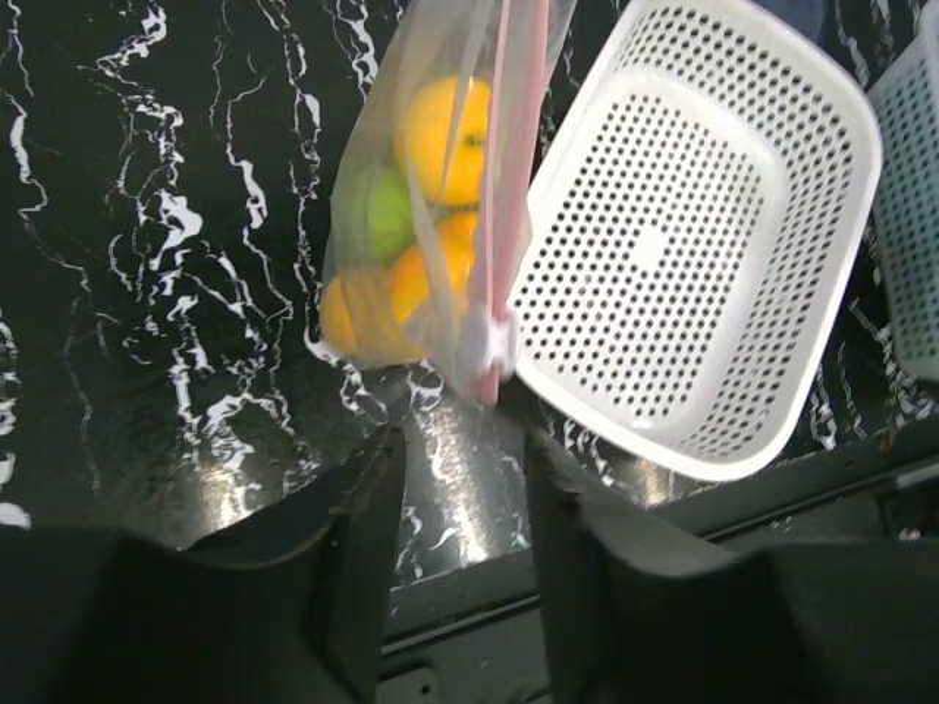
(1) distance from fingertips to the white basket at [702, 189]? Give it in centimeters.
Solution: 44.3 cm
